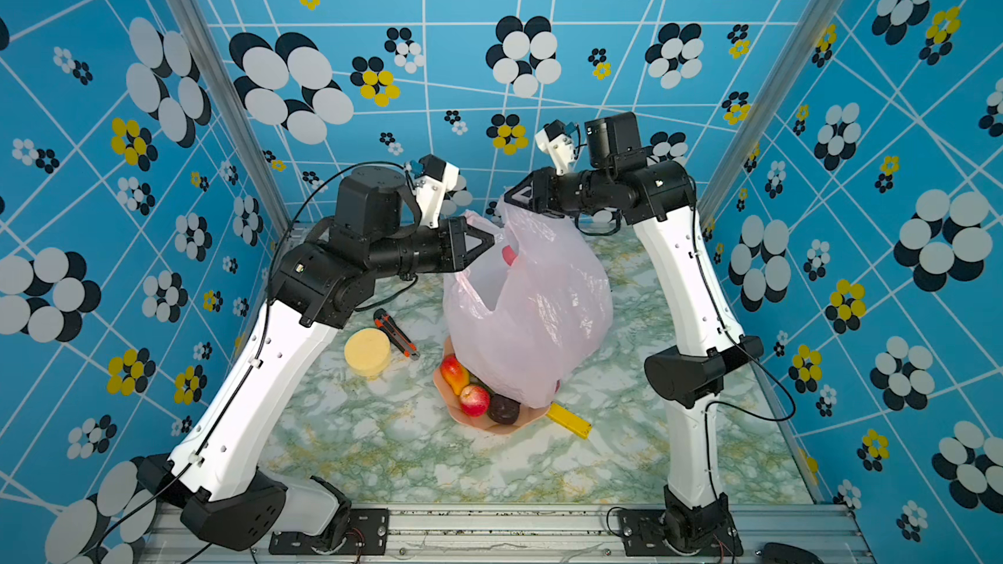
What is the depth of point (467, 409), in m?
0.830
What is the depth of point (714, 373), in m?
0.501
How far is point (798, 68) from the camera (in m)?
0.878
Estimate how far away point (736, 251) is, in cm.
109.3
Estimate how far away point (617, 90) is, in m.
0.961
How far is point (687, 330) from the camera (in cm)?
52.9
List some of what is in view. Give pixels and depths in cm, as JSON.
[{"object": "yellow rectangular block", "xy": [574, 423], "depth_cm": 86.7}]
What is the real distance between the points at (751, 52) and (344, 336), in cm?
107.3
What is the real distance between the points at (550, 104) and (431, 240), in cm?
62.4
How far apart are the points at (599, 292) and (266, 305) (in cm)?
56.4
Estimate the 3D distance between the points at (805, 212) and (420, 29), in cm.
86.6
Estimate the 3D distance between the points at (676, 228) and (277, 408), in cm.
48.6
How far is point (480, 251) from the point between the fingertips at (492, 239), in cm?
3.2
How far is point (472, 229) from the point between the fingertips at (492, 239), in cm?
4.4
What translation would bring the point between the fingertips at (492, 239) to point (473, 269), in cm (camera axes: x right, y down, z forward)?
-2.7, 4.2, -2.2
